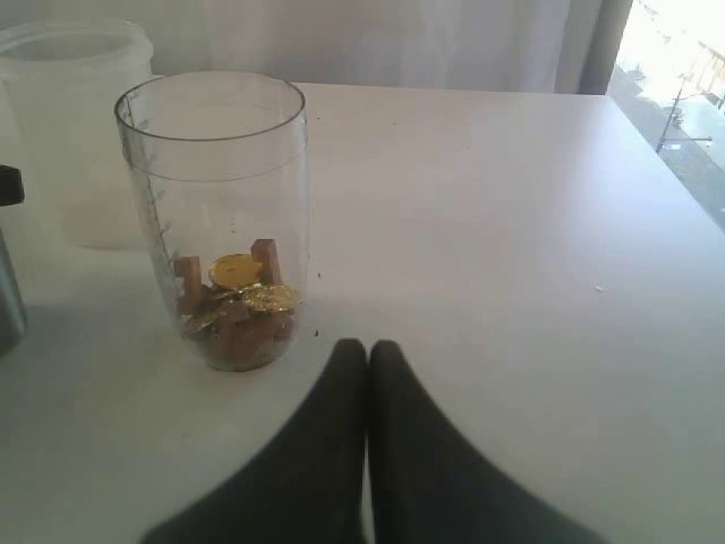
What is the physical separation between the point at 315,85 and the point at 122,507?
0.580m

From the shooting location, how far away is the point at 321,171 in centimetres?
54.3

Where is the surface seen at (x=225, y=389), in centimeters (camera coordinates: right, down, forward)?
(-7.8, 8.1, 32.5)

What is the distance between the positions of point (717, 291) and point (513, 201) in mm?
172

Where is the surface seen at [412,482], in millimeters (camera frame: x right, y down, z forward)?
(6, 28, 68)

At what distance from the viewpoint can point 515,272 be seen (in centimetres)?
42.1

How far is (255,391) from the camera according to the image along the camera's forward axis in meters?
0.324

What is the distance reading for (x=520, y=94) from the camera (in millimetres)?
727

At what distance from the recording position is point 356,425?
0.085 metres

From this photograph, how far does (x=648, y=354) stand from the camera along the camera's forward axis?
1.173ft

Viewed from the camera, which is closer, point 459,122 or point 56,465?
point 56,465

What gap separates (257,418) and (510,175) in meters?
0.355

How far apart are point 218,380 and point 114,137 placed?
0.616 ft

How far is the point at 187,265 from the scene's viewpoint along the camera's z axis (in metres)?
0.277

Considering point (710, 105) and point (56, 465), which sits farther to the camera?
point (710, 105)

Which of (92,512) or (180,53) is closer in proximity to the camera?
(92,512)

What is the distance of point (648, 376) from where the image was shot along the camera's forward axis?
342 mm
